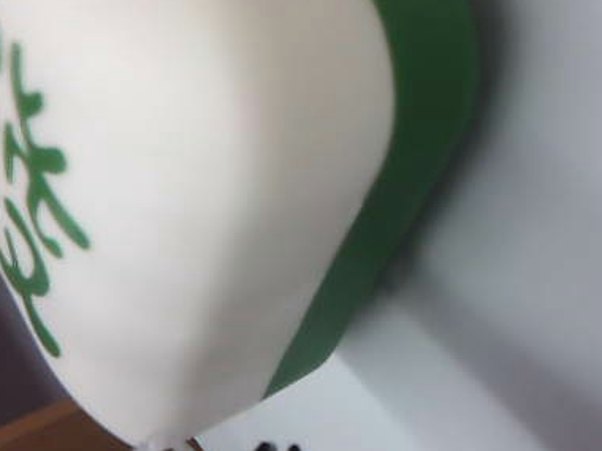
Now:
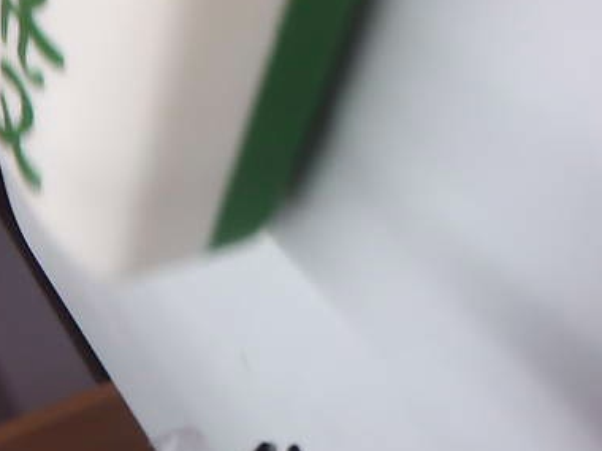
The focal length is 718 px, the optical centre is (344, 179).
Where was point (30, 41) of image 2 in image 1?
moved
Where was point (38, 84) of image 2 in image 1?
moved
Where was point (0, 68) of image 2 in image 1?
moved
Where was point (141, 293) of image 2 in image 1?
hidden
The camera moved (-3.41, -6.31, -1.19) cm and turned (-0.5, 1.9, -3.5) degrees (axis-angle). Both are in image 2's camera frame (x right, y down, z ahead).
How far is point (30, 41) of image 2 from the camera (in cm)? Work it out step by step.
Match in image 1: it moved, so can't triangulate
Depth by eye ≈ 13.6 cm
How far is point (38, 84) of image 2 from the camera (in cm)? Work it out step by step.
Match in image 1: it moved, so can't triangulate
Depth by eye ≈ 13.9 cm
